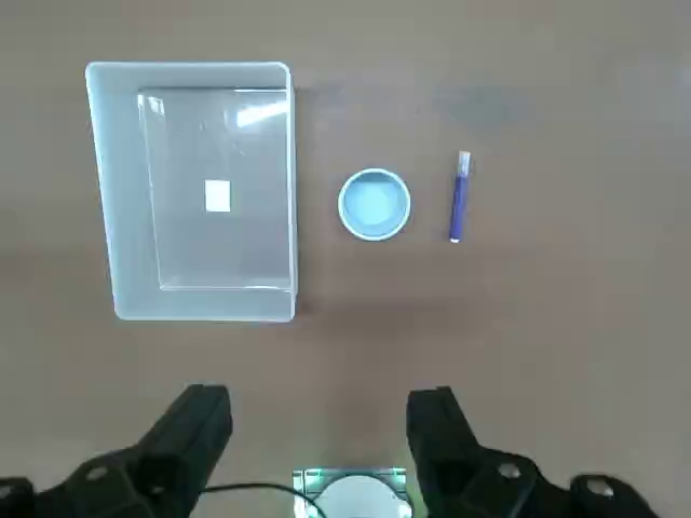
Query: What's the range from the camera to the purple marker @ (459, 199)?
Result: about 23.9 in
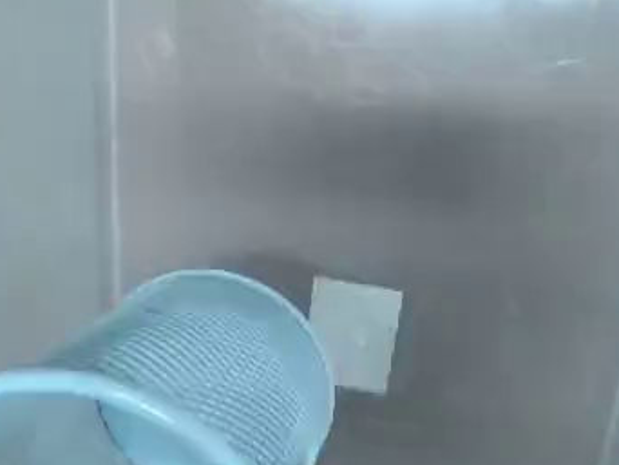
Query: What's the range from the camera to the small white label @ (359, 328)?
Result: about 10.9 in
